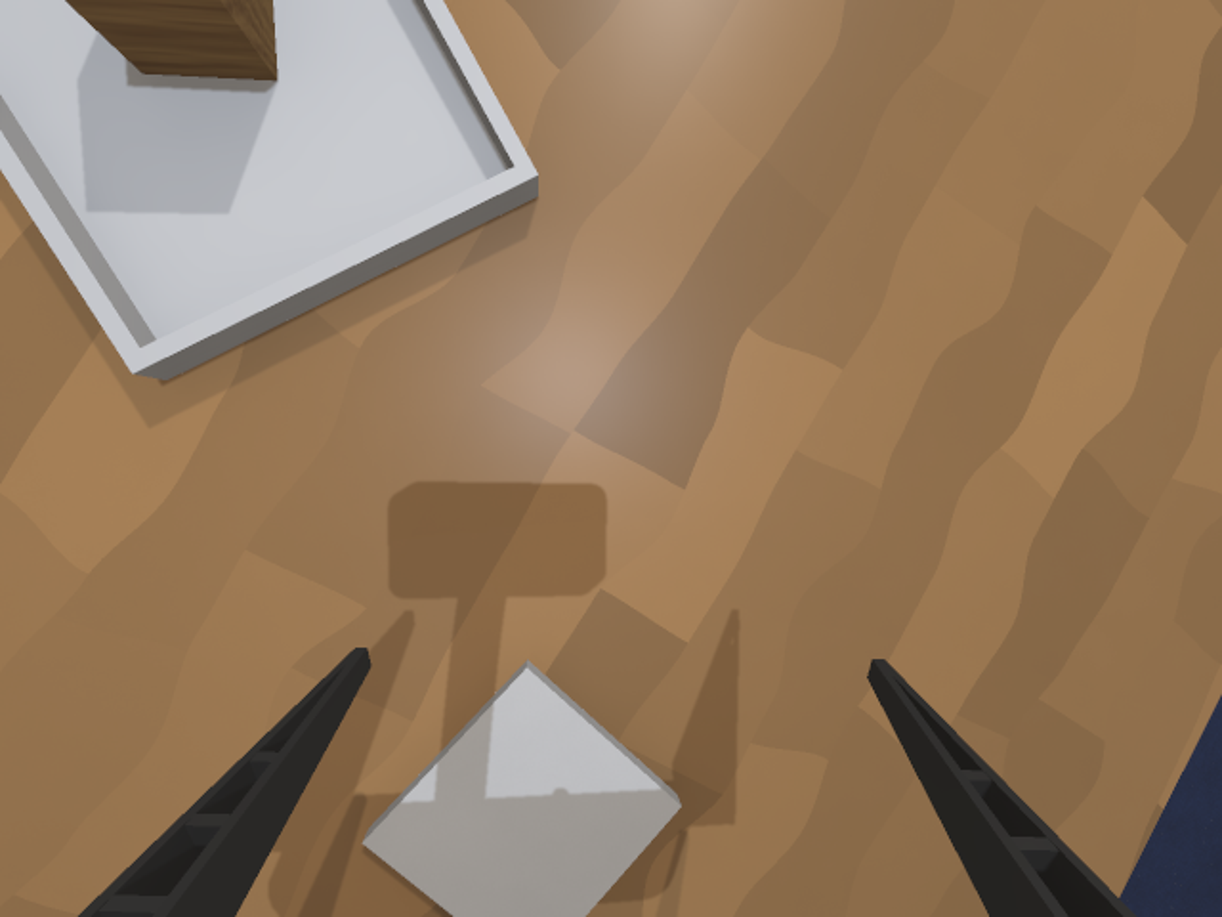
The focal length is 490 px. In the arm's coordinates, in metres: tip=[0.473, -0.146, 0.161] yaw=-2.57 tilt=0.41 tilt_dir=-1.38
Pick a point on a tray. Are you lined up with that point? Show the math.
Tray: pixel (249, 167)
Going straight down, the gripper lands at: (589, 584)
Gap right in the image ≈ -0.103 m
Gap up in the image ≈ 0.127 m
Image right, in the arm's axes = (cos(yaw), sin(yaw)) = (cos(-2.57), sin(-2.57)) = (-0.841, -0.541)
Image up, in the arm's axes = (-sin(yaw), cos(yaw)) = (0.541, -0.841)
Move = gap right × image right + gap up × image up = -0.103 × (-0.841, -0.541) + 0.127 × (0.541, -0.841) = (0.155, -0.051) m
New position = tip + move = (0.473, -0.146) + (0.155, -0.051) = (0.628, -0.197) m
Distance to move = √(0.155² + (-0.051)²) = 0.163 m
Lined up (within 0.02 m)? 0.163 ≥ 0.02, so no
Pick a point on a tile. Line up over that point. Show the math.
Tile: pixel (524, 810)
Going straight down, the gripper lands at: (589, 584)
Gap right in the image ≈ -0.020 m
Gap up in the image ≈ -0.070 m
Image right, in the arm's axes = (cos(yaw), sin(yaw)) = (cos(-2.57), sin(-2.57)) = (-0.841, -0.541)
Image up, in the arm's axes = (-sin(yaw), cos(yaw)) = (0.541, -0.841)
Move = gap right × image right + gap up × image up = -0.020 × (-0.841, -0.541) + (-0.070) × (0.541, -0.841) = (-0.021, 0.070) m
New position = tip + move = (0.473, -0.146) + (-0.021, 0.070) = (0.452, -0.076) m
Distance to move = √((-0.021)² + 0.070²) = 0.073 m
Lined up before the move (within 0.02 m)? 0.073 ≥ 0.02, so no
